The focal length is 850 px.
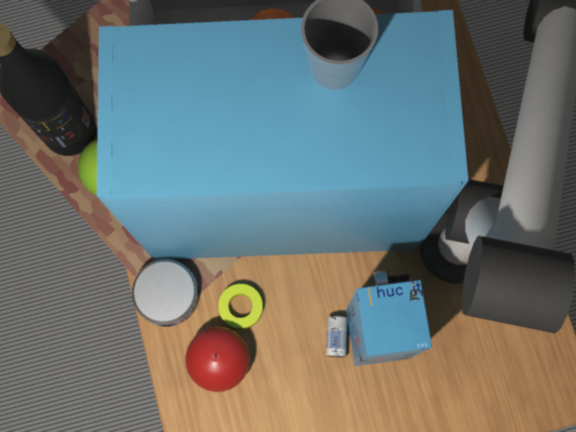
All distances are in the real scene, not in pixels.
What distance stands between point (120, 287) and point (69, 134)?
0.861 meters

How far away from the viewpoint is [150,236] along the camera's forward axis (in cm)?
98.4

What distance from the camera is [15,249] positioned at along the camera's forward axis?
6.324ft

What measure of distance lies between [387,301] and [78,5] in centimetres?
143.4

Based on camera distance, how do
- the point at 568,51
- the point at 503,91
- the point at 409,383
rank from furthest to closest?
the point at 503,91 > the point at 409,383 > the point at 568,51

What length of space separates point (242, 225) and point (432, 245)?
282 mm

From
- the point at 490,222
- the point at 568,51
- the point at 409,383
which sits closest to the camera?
the point at 490,222

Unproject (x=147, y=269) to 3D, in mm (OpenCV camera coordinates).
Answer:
(-181, 69, 1092)

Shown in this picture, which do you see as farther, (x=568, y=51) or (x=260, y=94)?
(x=568, y=51)

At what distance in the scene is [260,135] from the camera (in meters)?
0.826

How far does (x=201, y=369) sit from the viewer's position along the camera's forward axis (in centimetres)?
102.9

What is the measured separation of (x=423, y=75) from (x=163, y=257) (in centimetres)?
45.0

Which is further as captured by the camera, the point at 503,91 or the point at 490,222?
the point at 503,91

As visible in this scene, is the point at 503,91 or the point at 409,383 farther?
the point at 503,91

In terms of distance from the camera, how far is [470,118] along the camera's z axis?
117.4 cm

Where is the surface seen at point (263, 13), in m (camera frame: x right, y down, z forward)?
(-0.028, -0.230, 0.964)

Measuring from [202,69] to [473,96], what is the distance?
48.0 centimetres

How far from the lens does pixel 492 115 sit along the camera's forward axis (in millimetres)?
1175

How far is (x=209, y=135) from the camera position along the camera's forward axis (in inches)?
32.54

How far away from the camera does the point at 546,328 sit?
2.386 ft

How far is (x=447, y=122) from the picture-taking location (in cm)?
82.8

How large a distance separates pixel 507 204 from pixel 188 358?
45.2 centimetres

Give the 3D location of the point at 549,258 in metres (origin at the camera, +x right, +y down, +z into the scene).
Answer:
(0.218, 0.035, 0.719)
